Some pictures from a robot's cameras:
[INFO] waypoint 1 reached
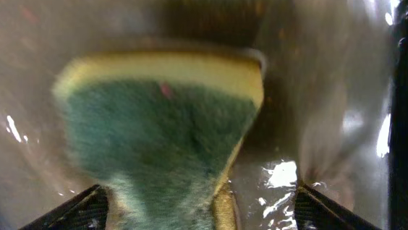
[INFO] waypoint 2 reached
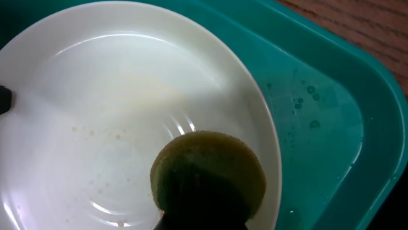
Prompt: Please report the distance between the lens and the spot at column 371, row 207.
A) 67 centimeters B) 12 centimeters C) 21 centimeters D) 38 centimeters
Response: B)

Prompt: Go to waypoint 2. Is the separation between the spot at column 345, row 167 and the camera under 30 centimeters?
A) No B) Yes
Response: B)

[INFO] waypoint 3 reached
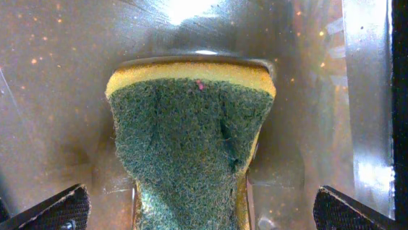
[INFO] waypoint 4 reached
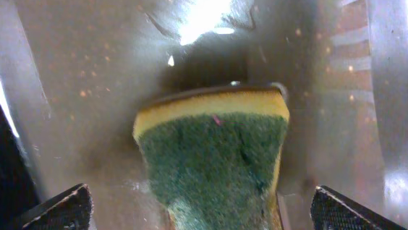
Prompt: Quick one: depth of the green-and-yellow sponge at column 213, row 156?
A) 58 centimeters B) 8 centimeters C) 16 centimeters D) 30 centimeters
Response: B)

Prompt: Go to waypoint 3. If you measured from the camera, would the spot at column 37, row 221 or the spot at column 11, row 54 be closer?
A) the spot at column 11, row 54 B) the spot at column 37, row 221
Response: B)

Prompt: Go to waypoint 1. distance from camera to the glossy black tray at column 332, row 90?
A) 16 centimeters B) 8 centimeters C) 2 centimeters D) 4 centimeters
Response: B)

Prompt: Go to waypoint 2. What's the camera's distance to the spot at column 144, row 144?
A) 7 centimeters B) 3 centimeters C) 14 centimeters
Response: C)

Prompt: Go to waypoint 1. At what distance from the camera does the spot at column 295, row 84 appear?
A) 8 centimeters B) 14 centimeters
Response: A)

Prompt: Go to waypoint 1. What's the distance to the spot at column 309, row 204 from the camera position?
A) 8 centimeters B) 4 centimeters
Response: A)

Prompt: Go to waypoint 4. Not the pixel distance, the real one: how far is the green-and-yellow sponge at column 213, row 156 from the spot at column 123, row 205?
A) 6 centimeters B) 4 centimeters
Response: A)

